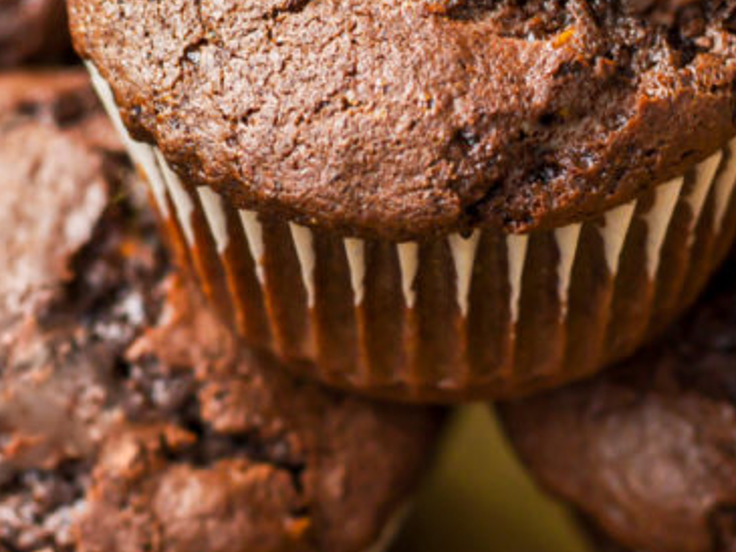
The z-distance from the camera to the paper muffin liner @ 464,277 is 207 millimeters.
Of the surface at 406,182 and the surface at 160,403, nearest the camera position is the surface at 406,182.
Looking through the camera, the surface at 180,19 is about 202 millimeters away.
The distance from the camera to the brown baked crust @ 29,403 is 226 millimeters.
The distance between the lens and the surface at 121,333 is 229 millimeters.
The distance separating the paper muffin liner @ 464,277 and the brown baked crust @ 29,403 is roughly 48 millimeters.
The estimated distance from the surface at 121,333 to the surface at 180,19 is 41 millimeters.
